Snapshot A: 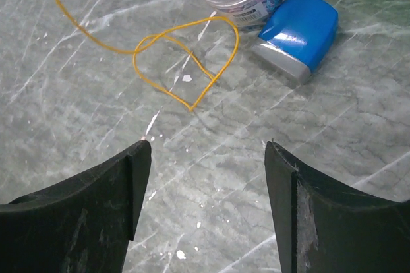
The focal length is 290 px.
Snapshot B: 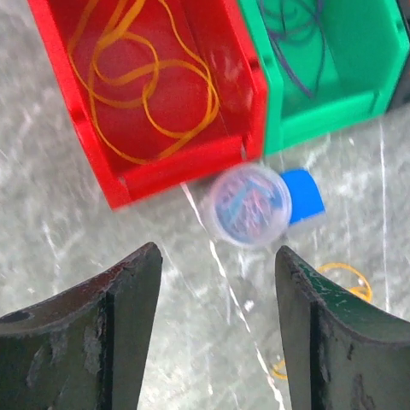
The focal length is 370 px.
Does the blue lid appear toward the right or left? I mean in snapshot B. right
